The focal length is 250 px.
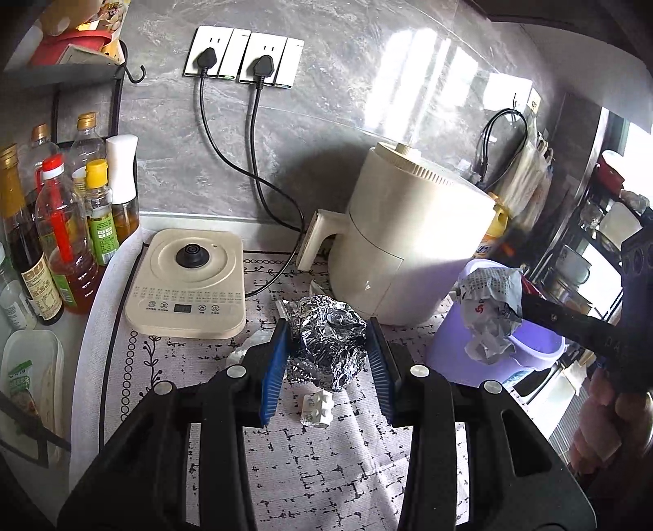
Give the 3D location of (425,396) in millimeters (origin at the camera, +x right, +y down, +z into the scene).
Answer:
(30, 41, 64)

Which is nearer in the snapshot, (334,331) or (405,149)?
(334,331)

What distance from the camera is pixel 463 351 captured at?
0.27 meters

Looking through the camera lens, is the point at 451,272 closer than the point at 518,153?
Yes

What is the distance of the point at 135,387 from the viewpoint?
19.8 cm

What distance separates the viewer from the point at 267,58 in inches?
10.77

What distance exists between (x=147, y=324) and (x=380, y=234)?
12.53 inches

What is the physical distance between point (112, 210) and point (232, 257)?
0.728 ft

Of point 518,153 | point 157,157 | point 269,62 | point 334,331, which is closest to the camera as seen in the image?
point 334,331

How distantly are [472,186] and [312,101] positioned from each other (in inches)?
11.78

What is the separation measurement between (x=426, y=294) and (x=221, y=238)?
35.9 cm

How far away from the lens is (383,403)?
0.08m

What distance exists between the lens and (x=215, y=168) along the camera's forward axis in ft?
1.25

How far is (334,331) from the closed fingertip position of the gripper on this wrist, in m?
0.009

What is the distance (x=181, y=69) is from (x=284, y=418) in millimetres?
503

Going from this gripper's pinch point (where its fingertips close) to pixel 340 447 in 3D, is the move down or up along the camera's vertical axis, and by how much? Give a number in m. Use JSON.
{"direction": "down", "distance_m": 0.172}

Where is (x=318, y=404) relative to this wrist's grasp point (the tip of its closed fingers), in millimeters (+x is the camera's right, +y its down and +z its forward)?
(-7, 122, 113)

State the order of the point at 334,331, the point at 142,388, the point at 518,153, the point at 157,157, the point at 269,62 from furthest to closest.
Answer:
the point at 518,153, the point at 157,157, the point at 269,62, the point at 142,388, the point at 334,331

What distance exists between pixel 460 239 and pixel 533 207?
0.53 meters

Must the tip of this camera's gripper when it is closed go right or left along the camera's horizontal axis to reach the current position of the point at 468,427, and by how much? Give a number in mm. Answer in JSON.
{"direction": "right", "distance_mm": 46}

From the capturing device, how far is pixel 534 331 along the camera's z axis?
0.942 ft

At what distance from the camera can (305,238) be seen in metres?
0.40

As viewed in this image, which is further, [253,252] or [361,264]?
[253,252]

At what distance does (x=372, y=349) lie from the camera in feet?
0.35

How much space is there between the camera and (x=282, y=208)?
0.47 metres

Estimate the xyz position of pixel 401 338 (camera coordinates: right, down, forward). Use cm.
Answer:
(12.6, 12.8, 39.2)

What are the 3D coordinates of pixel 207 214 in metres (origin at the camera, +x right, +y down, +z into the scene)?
(-0.220, -0.089, 0.427)
